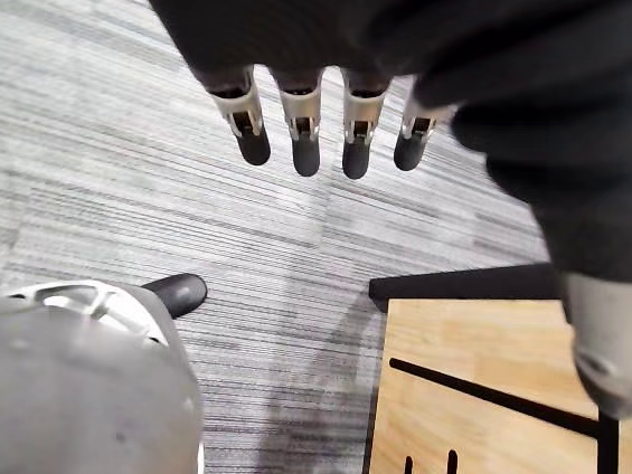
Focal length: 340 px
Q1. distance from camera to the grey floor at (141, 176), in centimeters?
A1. 67.0

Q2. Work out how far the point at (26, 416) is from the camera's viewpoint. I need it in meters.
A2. 0.176

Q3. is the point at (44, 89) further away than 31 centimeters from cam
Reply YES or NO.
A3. YES

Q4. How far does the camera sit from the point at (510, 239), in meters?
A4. 1.008

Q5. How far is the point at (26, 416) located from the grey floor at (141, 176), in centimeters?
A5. 56.3

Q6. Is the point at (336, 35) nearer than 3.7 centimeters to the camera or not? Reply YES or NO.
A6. NO

